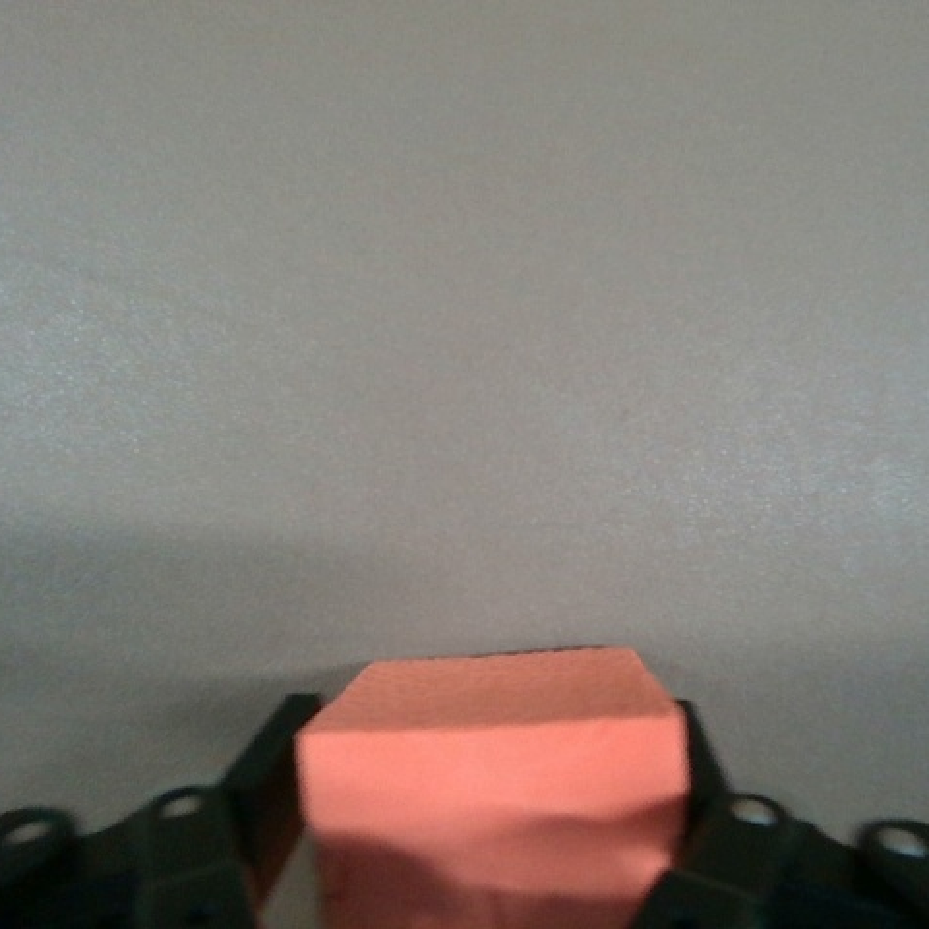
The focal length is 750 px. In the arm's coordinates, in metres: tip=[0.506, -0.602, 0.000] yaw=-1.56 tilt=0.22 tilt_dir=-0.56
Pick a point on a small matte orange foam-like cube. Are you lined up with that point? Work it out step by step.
Small matte orange foam-like cube: at (494, 792)
Spot straight below the gripper: (489, 756)
Error right in the picture ≈ -0.002 m
Error up in the picture ≈ 0.009 m (measured parallel to the ground, though from here the point appears below the landing spot)
Picture right, in the arm's axes = (cos(yaw), sin(yaw)) = (cos(-1.56), sin(-1.56)) = (0.011, -1.000)
Picture up, in the arm's axes = (-sin(yaw), cos(yaw)) = (1.000, 0.011)
Move = error right × picture right + error up × picture up = -0.002 × (0.011, -1.000) + 0.009 × (1.000, 0.011) = (0.009, 0.002) m
Goal = tip + move = (0.506, -0.602) + (0.009, 0.002) = (0.515, -0.600) m
Length of the move = √(0.009² + 0.002²) = 0.009 m
Lined up (within 0.02 m)? 0.009 < 0.02, so yes
